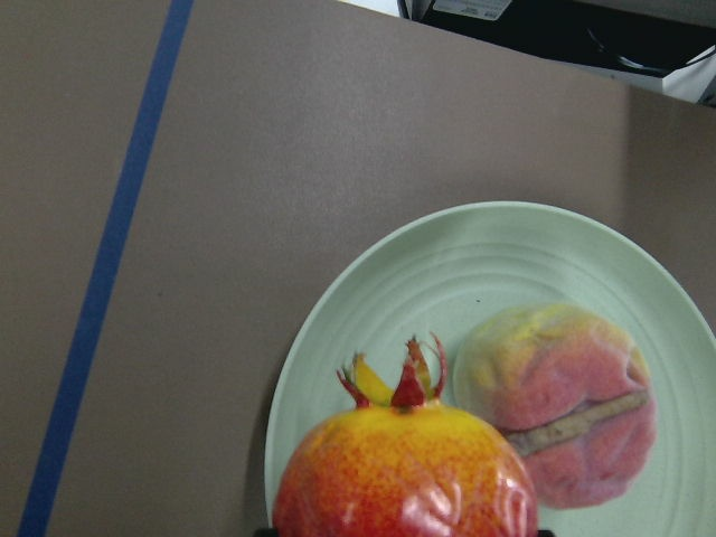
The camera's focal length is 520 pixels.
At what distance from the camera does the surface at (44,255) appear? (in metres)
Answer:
Its depth is about 0.223m.
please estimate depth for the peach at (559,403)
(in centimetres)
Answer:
I'd say 19.2cm.
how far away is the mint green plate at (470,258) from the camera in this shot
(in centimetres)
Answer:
The camera is 25.4cm from the mint green plate at (470,258).
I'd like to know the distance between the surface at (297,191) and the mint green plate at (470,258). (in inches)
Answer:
~3.6in
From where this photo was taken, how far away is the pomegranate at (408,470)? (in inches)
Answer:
5.2in from the camera.
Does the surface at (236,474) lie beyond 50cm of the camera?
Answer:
no
